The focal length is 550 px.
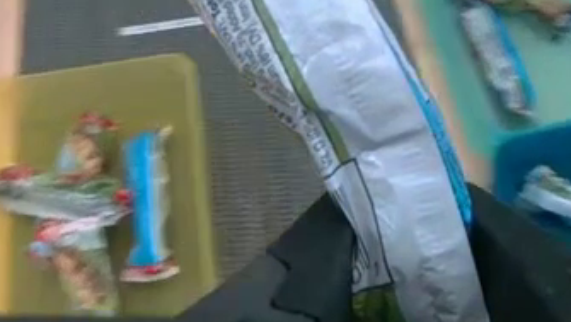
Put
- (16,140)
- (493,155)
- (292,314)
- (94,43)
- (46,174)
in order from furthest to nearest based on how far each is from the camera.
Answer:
(94,43) → (16,140) → (46,174) → (493,155) → (292,314)

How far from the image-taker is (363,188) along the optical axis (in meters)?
0.081

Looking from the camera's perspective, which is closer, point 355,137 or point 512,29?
point 355,137

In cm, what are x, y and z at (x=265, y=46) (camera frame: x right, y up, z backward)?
(-0.3, 1.7, -8.2)

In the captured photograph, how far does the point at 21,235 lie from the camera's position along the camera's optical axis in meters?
0.460

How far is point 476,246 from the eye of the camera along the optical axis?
0.086 m

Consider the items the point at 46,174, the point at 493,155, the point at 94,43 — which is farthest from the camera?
the point at 94,43

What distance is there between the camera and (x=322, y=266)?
0.238 ft

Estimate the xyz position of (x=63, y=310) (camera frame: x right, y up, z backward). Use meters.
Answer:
(-0.162, -0.110, -0.436)

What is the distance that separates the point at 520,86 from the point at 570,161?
7.5cm

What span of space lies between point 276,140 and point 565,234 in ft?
0.818

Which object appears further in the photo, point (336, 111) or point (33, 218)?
point (33, 218)

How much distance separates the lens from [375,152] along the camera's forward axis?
0.080 m

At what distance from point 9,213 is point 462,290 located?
454 mm

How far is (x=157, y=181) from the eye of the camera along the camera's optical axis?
44.8 cm

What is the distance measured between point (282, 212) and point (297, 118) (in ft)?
1.226

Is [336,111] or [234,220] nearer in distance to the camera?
[336,111]

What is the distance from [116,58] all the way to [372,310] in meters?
0.483

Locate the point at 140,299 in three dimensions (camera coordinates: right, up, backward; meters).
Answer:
(-0.106, -0.102, -0.435)

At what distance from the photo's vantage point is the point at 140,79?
0.462 meters

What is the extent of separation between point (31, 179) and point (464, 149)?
0.347 m

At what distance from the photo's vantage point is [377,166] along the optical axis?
8.0 cm

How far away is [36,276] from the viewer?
447 millimetres
